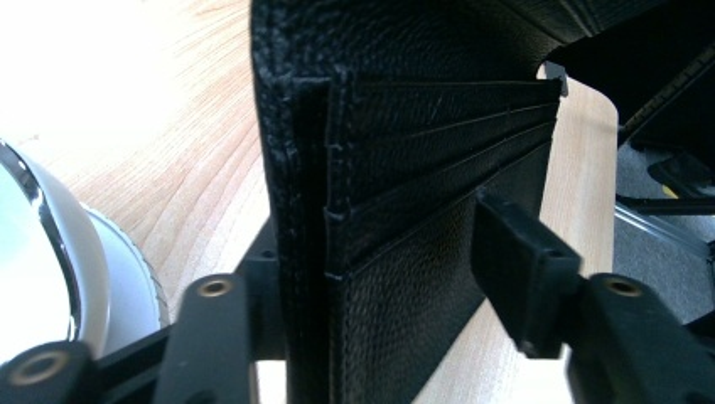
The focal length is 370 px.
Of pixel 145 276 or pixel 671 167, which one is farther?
pixel 671 167

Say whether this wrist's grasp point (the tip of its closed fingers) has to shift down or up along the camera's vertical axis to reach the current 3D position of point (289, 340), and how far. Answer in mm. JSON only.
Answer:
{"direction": "down", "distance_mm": 19}

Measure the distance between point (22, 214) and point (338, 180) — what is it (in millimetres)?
98

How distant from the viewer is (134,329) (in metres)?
0.154

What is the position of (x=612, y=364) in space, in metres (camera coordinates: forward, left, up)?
(0.054, -0.038, -0.024)

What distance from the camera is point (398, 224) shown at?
78 mm

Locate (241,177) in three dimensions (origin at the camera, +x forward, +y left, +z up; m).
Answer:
(0.220, 0.070, 0.015)

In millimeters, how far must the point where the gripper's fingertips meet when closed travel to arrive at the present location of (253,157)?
142

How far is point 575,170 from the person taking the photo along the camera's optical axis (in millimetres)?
289

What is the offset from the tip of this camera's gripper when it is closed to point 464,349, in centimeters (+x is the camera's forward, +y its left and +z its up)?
(8.0, -4.7, -7.1)

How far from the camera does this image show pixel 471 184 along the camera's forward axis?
0.359ft

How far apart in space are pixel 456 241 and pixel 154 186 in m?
0.174

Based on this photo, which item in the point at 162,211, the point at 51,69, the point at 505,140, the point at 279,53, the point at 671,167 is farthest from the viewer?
the point at 671,167

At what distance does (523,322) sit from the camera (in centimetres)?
7.4

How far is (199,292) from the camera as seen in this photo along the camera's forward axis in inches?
2.55

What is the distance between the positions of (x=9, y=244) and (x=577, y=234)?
0.964ft

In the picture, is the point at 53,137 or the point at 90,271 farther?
the point at 53,137

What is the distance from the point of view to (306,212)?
60 mm

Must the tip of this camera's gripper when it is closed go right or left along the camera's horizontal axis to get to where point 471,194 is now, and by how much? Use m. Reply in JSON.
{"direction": "right", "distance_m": 0.025}

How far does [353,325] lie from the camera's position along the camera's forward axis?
7.1 cm

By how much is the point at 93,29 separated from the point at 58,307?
0.240 meters

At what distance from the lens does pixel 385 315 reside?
8.1 cm

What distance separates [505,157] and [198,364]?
5.25 inches

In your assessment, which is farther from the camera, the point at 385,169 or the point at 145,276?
the point at 145,276

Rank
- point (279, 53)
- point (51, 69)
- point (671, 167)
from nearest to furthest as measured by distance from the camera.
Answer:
point (279, 53), point (51, 69), point (671, 167)

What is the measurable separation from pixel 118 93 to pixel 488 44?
23.0 cm

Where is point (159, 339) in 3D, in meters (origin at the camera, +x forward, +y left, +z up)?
(0.063, 0.034, -0.024)
